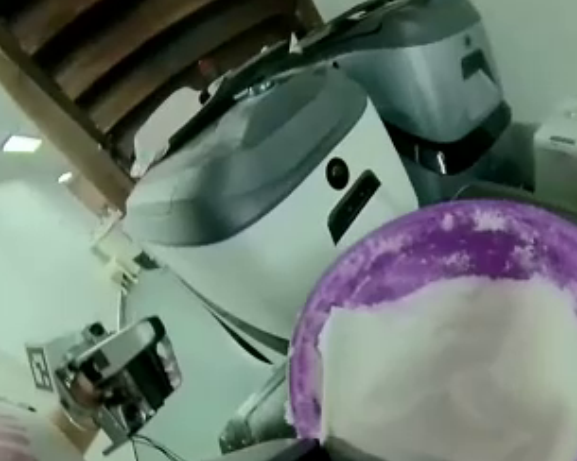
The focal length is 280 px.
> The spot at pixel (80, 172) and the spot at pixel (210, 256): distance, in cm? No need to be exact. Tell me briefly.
Estimated: 124 centimeters.
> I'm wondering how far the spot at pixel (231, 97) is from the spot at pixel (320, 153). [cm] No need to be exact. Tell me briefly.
roughly 17 centimeters
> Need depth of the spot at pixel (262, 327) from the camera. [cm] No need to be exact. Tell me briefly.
Around 55 centimeters.
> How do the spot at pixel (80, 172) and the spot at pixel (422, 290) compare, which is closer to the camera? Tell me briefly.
Should be the spot at pixel (422, 290).
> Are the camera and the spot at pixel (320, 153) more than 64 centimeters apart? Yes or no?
No
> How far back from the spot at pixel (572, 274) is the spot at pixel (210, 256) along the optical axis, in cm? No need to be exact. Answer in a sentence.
The spot at pixel (210, 256) is farther by 33 centimeters.
